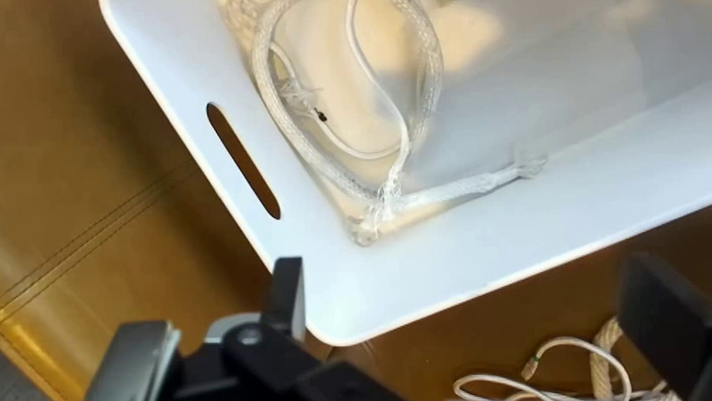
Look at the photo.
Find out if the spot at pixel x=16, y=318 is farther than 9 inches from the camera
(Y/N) Y
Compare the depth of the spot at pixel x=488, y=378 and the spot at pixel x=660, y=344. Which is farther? the spot at pixel x=488, y=378
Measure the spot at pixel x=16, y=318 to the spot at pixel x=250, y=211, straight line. 5.9 inches
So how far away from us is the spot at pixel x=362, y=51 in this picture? 19.2 inches
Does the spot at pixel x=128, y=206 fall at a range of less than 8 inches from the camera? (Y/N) N
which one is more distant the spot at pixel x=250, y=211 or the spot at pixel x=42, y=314 the spot at pixel x=250, y=211
